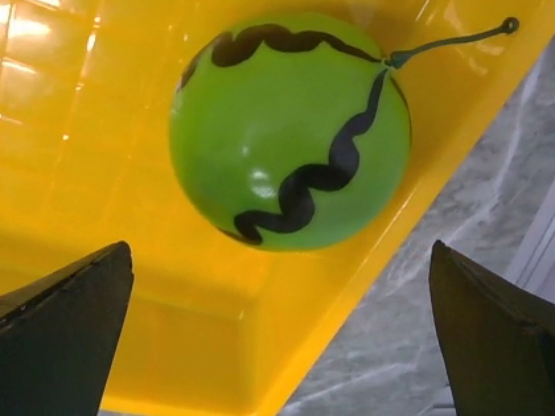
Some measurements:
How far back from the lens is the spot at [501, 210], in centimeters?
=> 27.4 centimeters.
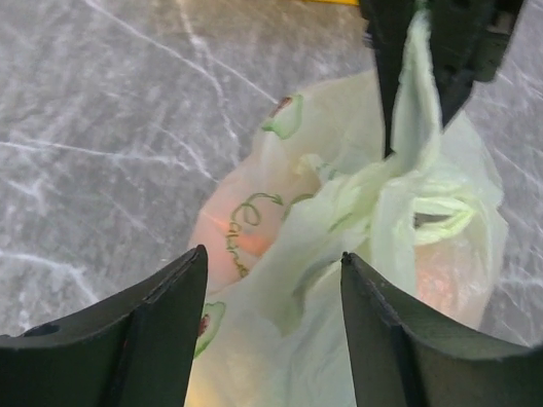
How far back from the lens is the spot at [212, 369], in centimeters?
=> 26.1 centimeters.
